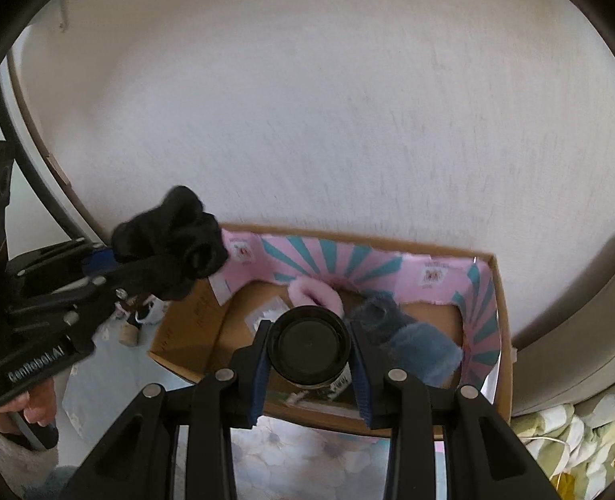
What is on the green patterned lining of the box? The lining is pink and blue, not green
How do point (277,311) and point (447,308) compare, which is closer to the camera? point (447,308)
Tell me the distance from the camera to the spot @ (310,348). [mm] Roughly is fine. 95
How far would I have to move to get from point (226,318) to point (447,308) in a straight line? [mm] Roughly is fine. 282
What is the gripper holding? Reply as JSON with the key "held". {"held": "black, soft-looking bundled item"}
Please compare point (167,327) and point (226,344) and say which is nearer to the camera. point (167,327)
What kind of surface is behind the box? A plain whitish wall
